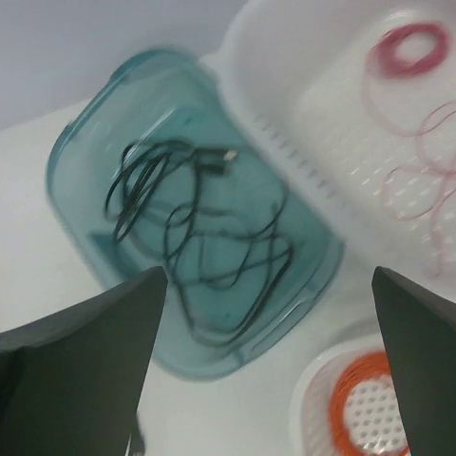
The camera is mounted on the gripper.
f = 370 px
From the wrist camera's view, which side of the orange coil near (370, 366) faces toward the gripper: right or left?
left
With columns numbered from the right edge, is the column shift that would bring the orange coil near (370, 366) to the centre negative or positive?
positive
